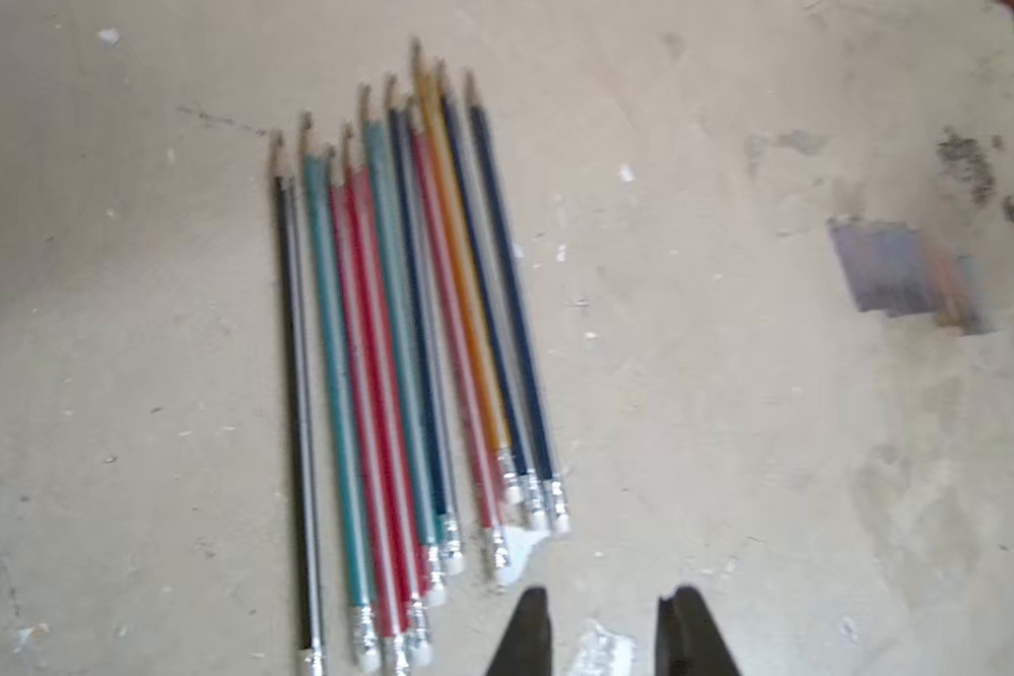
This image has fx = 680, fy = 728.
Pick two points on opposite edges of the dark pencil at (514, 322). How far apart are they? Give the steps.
True size ≈ 18.0 cm
Opposite edges: (467, 89), (558, 533)
Apparent size = sqrt((558 - 467)^2 + (533 - 89)^2) = 453 px
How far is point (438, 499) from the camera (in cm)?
24.8
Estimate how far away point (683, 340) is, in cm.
32.1
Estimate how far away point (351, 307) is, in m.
0.254
